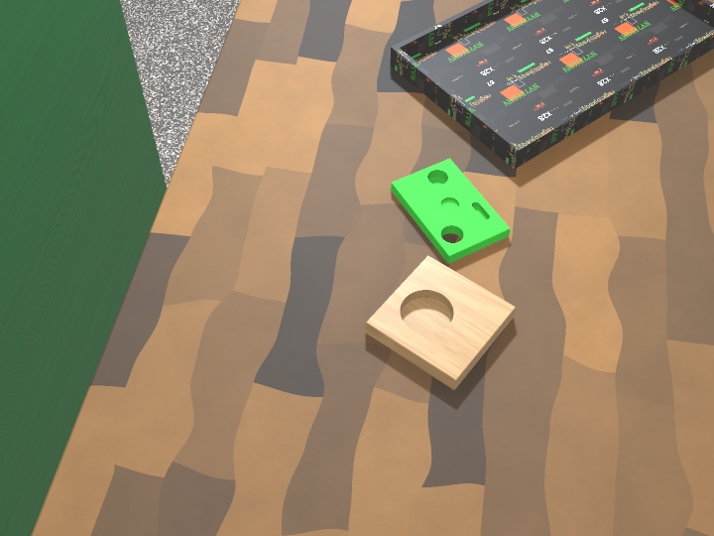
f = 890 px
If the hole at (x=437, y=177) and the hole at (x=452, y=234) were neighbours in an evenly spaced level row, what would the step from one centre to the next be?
7 cm.
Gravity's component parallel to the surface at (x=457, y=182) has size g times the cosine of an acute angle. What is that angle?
90°.
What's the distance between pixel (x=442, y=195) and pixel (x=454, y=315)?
13 cm.
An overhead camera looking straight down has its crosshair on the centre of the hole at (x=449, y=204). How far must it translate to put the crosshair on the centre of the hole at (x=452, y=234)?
3 cm.
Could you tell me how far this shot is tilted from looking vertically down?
37°.
